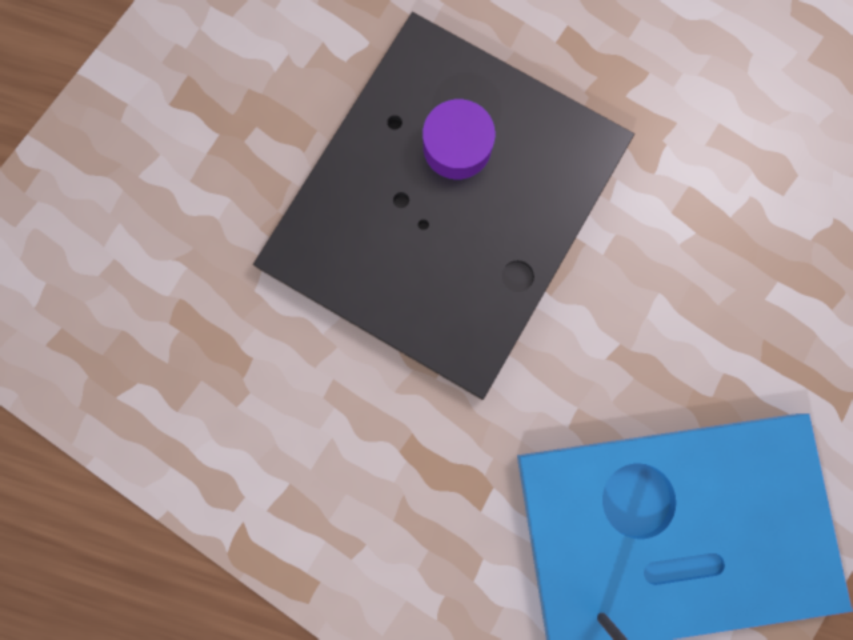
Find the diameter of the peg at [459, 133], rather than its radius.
about 3.2 centimeters
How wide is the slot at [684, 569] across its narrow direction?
about 1.0 centimeters
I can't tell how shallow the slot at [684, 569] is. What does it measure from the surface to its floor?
about 0.3 centimeters
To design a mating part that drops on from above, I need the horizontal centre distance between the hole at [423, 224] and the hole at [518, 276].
about 5.0 centimeters
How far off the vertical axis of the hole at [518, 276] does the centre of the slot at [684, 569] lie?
about 14.7 centimeters
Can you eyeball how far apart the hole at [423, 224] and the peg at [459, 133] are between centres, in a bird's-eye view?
about 4.1 centimeters
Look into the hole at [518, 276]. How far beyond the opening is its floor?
about 0.4 centimeters
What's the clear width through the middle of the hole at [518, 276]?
about 1.5 centimeters
